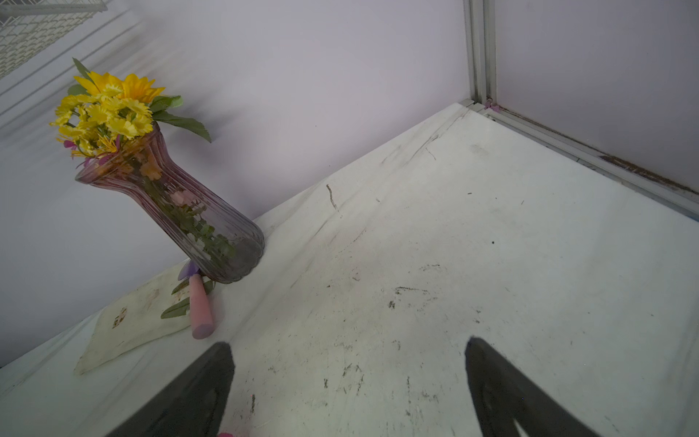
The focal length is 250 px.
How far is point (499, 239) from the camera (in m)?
0.259
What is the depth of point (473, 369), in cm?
8.9
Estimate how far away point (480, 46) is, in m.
0.409
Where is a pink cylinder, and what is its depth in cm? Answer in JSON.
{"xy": [199, 310], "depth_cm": 34.3}
